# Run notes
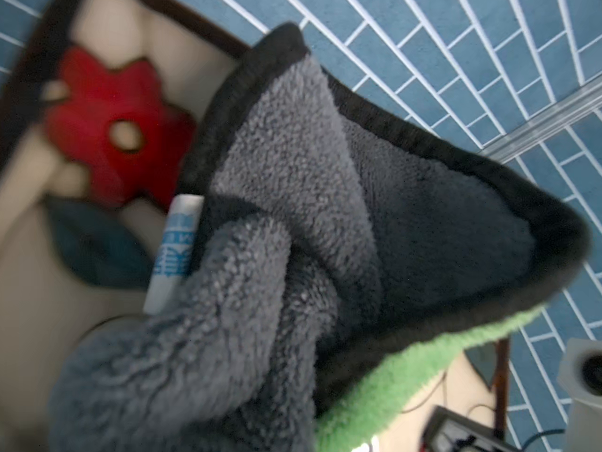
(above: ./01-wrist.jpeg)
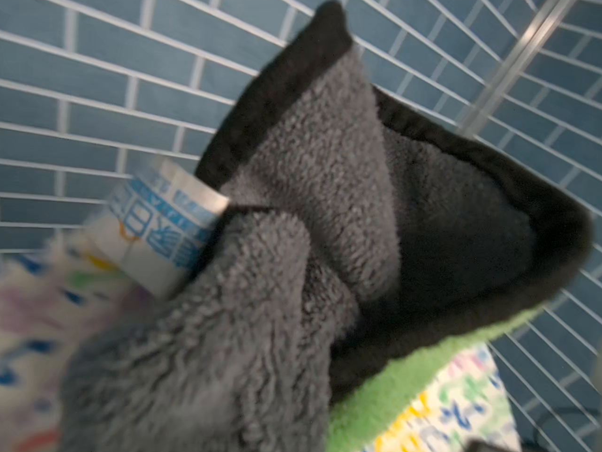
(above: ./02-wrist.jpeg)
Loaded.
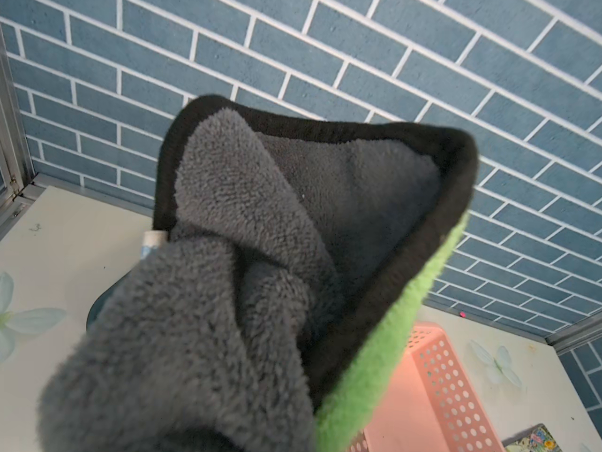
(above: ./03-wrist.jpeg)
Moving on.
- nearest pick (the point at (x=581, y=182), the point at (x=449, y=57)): The point at (x=449, y=57).
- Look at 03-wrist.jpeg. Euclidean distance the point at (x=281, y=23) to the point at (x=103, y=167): 0.352 metres.
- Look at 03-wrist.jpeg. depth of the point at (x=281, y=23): 0.341 metres.
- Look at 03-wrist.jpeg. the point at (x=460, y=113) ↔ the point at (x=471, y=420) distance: 0.404 metres.
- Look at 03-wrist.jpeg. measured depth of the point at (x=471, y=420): 0.473 metres.
